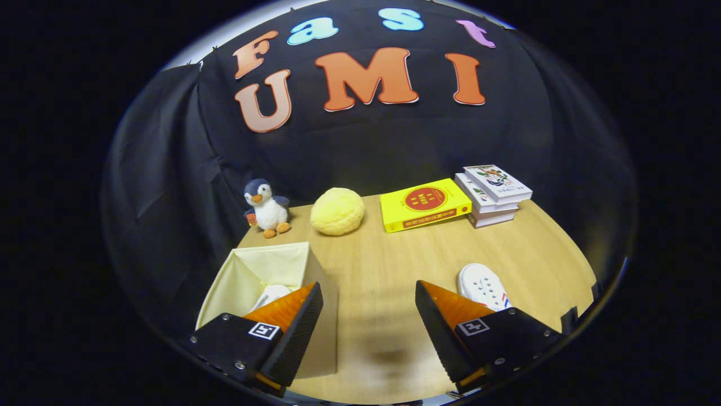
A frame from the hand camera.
> Which of pixel (225, 170) and pixel (305, 272) is the camera farther from?
Pixel (225, 170).
> Taking depth into account, what's the distance between pixel (422, 225) and pixel (237, 221)? Report lengths in m.
1.018 m.
> Range to pixel (422, 225)? Report lengths in m.
0.517 m.
> In terms of distance from the camera, does pixel (389, 173) exceed pixel (377, 298)?
Yes.
> What is the distance between the camera and pixel (237, 221)? Report lengths in m.
0.915 m.
> Tell me the distance from the camera to pixel (342, 186). Report lengths in m.
0.813 m.
> How much distance lies between pixel (225, 170) and pixel (342, 186), point to point? Report lengths in m.
0.692 m.
> Kindly provide the distance between pixel (305, 272) and pixel (377, 298). Report lengths in m.
0.188 m.
